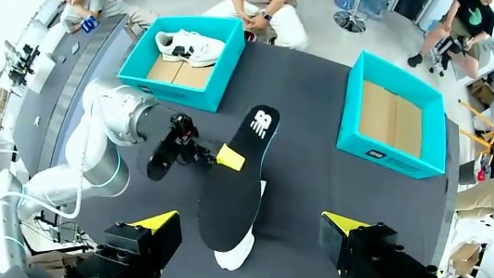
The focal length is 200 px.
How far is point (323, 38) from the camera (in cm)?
161.2
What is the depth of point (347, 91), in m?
0.586
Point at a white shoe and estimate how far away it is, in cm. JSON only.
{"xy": [201, 50], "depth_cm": 60.9}
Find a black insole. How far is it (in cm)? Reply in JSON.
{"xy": [229, 196], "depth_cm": 26.7}
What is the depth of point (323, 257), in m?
0.487
